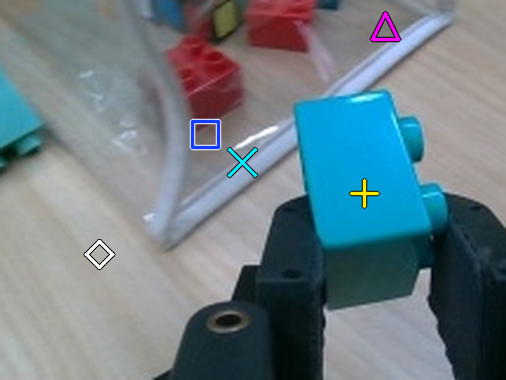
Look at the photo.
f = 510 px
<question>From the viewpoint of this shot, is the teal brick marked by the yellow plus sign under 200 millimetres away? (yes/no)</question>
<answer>yes</answer>
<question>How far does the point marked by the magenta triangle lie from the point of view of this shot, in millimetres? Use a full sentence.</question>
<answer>The camera's distance to the point marked by the magenta triangle comes out to 271 millimetres.</answer>
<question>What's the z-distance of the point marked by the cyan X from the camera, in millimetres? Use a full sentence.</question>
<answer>The camera is separated from the point marked by the cyan X by 211 millimetres.</answer>
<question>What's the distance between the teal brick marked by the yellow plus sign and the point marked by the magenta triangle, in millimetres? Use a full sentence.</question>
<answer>The Euclidean distance from the teal brick marked by the yellow plus sign to the point marked by the magenta triangle measures 212 millimetres.</answer>
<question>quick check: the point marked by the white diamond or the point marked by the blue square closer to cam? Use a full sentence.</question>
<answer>Comparing the point marked by the white diamond and the point marked by the blue square, the smaller distance from the camera belongs to the point marked by the white diamond.</answer>
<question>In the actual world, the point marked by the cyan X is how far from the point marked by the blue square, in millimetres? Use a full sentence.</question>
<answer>The distance separating the point marked by the cyan X and the point marked by the blue square is roughly 25 millimetres.</answer>
